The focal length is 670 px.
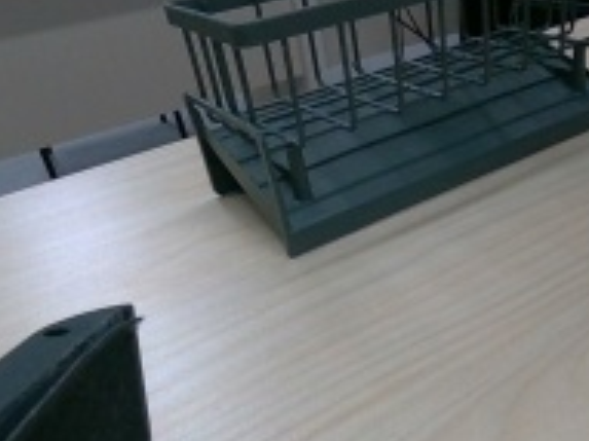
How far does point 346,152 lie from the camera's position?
35.1 centimetres

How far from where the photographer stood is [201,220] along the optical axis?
0.368m

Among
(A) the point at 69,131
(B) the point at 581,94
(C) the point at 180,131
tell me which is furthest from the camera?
(C) the point at 180,131

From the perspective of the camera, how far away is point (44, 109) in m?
1.538

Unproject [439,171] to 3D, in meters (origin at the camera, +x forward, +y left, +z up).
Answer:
(0.337, -0.074, 0.025)

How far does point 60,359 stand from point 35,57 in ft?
5.045

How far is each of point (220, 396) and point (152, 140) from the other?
2219mm

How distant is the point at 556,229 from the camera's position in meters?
0.293

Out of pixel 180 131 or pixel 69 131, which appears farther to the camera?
pixel 180 131

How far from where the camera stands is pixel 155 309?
298 mm

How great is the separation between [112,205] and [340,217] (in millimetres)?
154

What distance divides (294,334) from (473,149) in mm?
152

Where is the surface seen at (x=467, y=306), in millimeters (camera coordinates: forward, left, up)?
(257, -69, -34)

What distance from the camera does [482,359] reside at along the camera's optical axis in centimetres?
22.8

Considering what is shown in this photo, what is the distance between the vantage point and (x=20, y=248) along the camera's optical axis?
0.379m

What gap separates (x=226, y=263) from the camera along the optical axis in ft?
1.060

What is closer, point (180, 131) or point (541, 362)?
point (541, 362)

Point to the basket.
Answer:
(411, 81)
